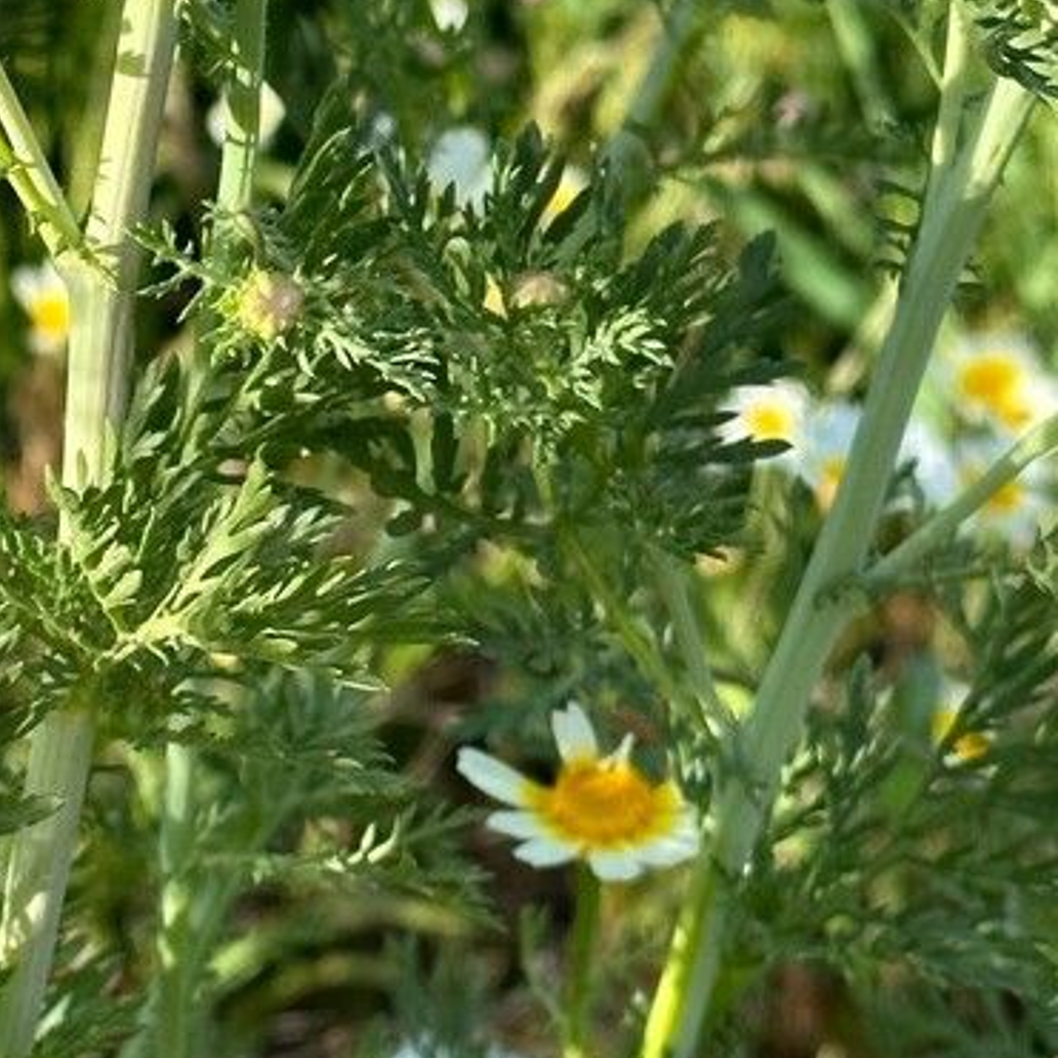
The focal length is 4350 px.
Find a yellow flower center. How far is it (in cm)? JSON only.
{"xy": [605, 802], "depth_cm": 72.6}
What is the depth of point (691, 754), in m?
0.688
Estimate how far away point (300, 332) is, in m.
0.609
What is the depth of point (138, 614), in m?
0.617
